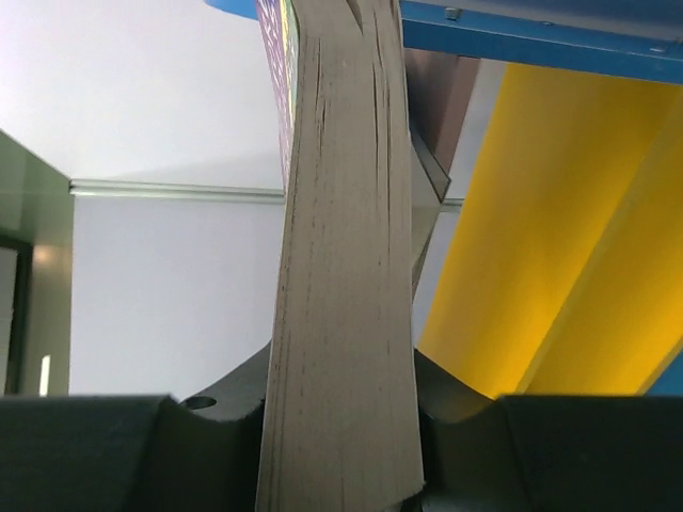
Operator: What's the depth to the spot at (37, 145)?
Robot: about 71.8 centimeters
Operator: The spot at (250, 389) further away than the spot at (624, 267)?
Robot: nope
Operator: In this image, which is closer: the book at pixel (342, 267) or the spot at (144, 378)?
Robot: the book at pixel (342, 267)
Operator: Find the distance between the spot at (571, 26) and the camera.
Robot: about 20.4 centimeters
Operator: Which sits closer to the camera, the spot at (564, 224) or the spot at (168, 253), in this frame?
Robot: the spot at (564, 224)
